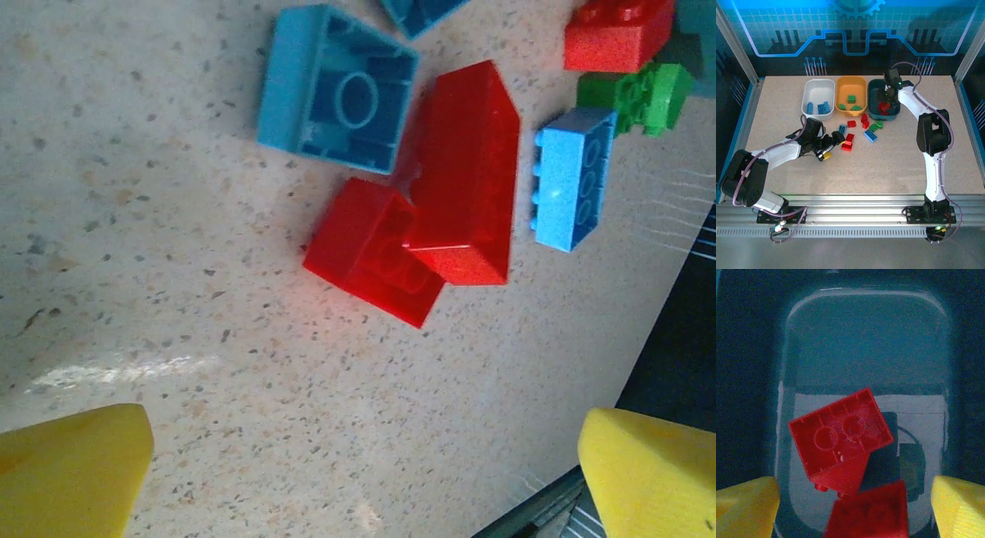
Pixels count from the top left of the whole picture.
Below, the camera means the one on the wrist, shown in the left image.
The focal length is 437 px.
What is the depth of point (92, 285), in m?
0.100
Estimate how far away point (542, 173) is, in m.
0.211
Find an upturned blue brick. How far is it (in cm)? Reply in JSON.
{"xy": [335, 90], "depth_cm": 10.0}
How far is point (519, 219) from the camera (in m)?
0.226
